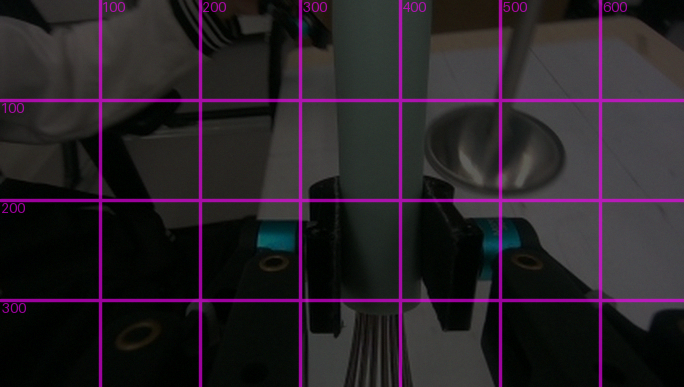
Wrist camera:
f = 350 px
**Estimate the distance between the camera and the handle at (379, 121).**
86 millimeters.

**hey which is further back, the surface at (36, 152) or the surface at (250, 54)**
It would be the surface at (250, 54).

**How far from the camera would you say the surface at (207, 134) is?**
Depth: 1681 millimeters.

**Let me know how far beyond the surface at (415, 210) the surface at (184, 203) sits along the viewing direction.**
By about 1301 millimeters.

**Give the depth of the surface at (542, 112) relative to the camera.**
Close to 422 millimeters.

